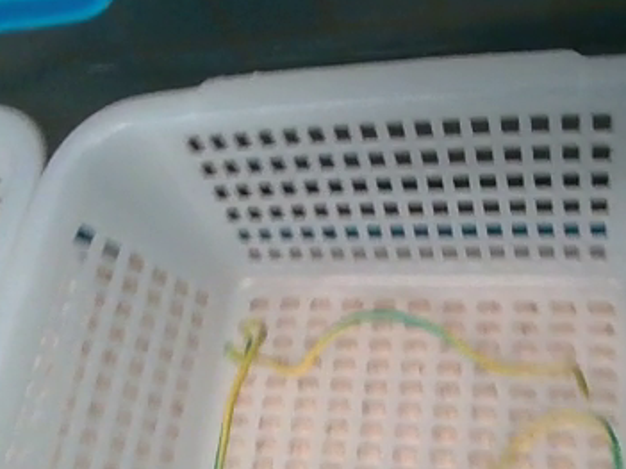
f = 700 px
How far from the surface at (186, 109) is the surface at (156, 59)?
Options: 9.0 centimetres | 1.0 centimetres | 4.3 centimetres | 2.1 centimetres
2.1 centimetres

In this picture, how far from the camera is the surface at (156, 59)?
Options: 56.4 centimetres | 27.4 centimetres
27.4 centimetres

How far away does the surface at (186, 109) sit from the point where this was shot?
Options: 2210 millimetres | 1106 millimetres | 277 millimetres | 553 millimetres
277 millimetres

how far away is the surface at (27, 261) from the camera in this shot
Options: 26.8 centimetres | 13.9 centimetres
26.8 centimetres

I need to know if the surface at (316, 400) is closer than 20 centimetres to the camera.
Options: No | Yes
No

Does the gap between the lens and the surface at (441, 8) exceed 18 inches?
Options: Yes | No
No

